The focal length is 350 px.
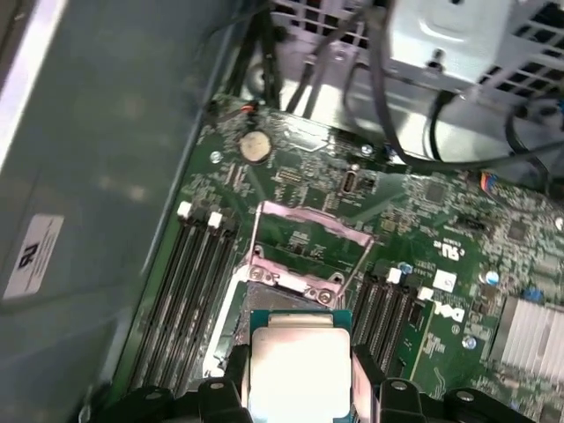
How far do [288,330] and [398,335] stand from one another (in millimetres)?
102

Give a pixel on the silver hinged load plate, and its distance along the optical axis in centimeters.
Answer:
(305, 237), 22.9 centimeters

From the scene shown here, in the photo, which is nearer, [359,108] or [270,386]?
[270,386]

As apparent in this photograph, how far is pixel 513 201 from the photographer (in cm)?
22.7

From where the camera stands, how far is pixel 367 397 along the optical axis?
0.117 meters

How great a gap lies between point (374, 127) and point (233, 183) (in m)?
0.106

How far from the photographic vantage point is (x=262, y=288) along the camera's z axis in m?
0.223

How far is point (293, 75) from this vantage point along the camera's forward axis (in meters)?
0.255

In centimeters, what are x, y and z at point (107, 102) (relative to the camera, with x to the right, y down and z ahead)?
(-6.8, -4.4, 13.5)

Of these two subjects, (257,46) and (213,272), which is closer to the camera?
(213,272)

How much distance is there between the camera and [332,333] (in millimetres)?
149

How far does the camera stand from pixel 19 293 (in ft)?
0.396

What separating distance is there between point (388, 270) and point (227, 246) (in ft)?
0.330

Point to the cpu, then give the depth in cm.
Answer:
(299,366), 14.7 cm

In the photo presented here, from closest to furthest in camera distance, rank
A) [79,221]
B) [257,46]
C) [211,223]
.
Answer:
1. [79,221]
2. [211,223]
3. [257,46]

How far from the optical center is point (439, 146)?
9.57 inches

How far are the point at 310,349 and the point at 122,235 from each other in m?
0.111

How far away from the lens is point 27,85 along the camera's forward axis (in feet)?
0.282

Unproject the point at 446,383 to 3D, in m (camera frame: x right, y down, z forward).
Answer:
(0.105, 0.107, 0.220)
